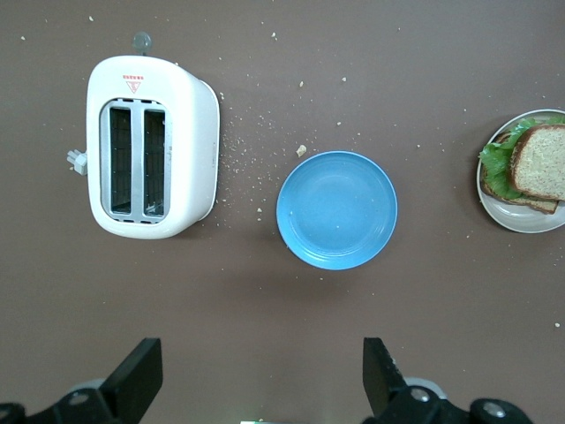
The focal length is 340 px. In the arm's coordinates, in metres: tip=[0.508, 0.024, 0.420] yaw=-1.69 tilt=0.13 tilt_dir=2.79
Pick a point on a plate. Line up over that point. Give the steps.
Plate: at (336, 203)
Where the gripper would land: (286, 200)
Offset right in the picture ≈ 0.084 m
Offset up in the picture ≈ -0.008 m
Picture right, in the arm's axes = (cos(yaw), sin(yaw)) = (cos(-1.69), sin(-1.69)) = (-0.119, -0.993)
Picture up, in the arm's axes = (-sin(yaw), cos(yaw)) = (0.993, -0.119)
Move = offset right × picture right + offset up × picture up = 0.084 × (-0.119, -0.993) + (-0.008) × (0.993, -0.119) = (-0.018, -0.082) m
Goal = tip + move = (0.508, 0.024) + (-0.018, -0.082) = (0.490, -0.058) m
Length of the move = √((-0.018)² + (-0.082)²) = 0.084 m
Lined up before moving (within 0.02 m)? 0.084 ≥ 0.02, so no
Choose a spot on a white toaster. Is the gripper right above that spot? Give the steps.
White toaster: at (152, 114)
Where the gripper would land: (286, 200)
Offset right in the picture ≈ -0.158 m
Offset up in the picture ≈ 0.132 m
Picture right, in the arm's axes = (cos(yaw), sin(yaw)) = (cos(-1.69), sin(-1.69)) = (-0.119, -0.993)
Picture up, in the arm's axes = (-sin(yaw), cos(yaw)) = (0.993, -0.119)
Move = offset right × picture right + offset up × picture up = -0.158 × (-0.119, -0.993) + 0.132 × (0.993, -0.119) = (0.150, 0.141) m
Goal = tip + move = (0.508, 0.024) + (0.150, 0.141) = (0.658, 0.165) m
Length of the move = √(0.150² + 0.141²) = 0.206 m
Lined up (within 0.02 m)? 0.206 ≥ 0.02, so no
